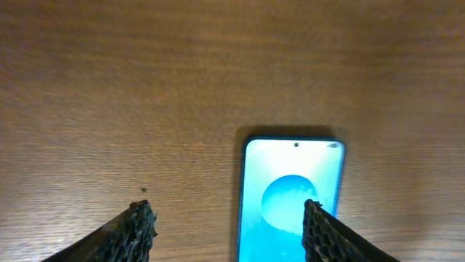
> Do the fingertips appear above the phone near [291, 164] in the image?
No.
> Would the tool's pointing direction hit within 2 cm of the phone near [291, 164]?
No.
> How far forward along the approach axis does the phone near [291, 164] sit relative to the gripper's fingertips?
2.9 in.
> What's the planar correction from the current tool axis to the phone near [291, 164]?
Right 1.7 in, down 1.0 in.
